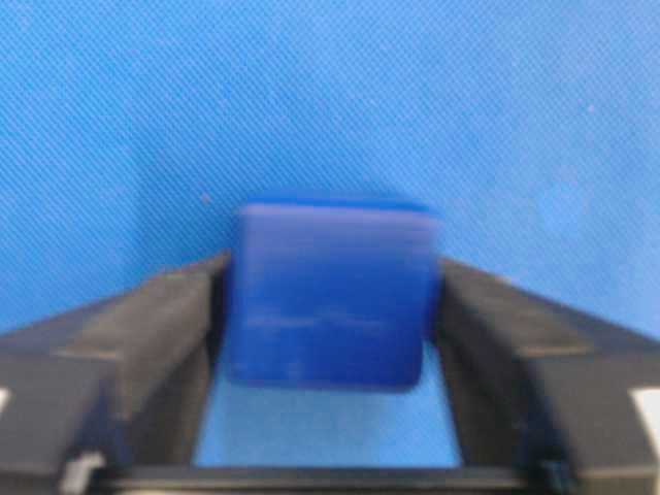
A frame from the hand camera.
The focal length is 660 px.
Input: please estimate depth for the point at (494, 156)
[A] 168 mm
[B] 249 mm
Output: A
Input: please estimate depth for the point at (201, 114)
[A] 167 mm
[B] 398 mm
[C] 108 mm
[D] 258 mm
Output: A
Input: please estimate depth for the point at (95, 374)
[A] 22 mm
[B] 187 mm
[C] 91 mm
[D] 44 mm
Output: C
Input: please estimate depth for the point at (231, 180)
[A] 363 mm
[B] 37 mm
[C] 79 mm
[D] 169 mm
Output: D
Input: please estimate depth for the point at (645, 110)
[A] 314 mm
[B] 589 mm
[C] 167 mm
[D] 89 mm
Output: C
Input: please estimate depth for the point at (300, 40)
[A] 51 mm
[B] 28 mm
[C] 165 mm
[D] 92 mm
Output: C
